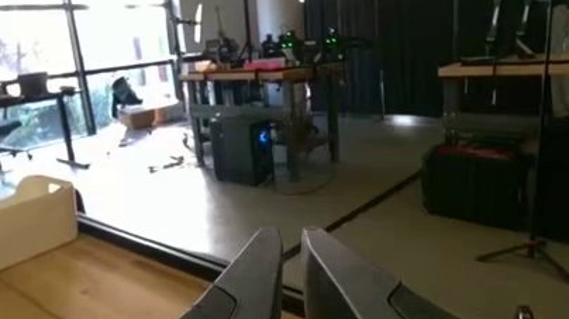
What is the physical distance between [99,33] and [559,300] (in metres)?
3.770

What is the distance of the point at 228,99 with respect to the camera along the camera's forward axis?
11.701 ft

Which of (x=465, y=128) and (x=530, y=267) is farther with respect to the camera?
(x=465, y=128)

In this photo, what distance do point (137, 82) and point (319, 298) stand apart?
14.212 feet

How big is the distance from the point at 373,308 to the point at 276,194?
116.83 inches

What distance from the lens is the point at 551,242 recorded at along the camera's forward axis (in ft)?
7.284

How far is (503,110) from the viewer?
8.846 feet

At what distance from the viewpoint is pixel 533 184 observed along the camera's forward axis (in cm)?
234.0

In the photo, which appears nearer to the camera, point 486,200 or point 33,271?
point 33,271

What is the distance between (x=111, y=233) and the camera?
2.010 feet

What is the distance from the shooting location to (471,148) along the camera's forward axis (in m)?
2.556

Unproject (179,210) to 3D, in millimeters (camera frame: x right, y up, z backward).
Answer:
(-662, -319, -2835)

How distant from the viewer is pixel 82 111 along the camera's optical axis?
12.730ft

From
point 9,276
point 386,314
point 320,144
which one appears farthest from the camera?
point 320,144

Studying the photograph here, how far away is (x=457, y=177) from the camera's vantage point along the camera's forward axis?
2.550 meters

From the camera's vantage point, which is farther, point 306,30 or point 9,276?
point 306,30

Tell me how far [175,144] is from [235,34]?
1084 millimetres

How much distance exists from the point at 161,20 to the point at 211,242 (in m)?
2.654

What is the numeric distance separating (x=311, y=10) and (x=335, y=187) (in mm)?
1472

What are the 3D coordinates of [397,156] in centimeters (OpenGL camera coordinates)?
(90.2, 1.9, -375.0)

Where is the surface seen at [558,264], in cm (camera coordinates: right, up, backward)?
(117.5, -45.6, -201.7)

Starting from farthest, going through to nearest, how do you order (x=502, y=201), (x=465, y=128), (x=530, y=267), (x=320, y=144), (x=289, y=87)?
(x=320, y=144), (x=289, y=87), (x=465, y=128), (x=502, y=201), (x=530, y=267)

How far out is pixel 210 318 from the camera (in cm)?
6.2
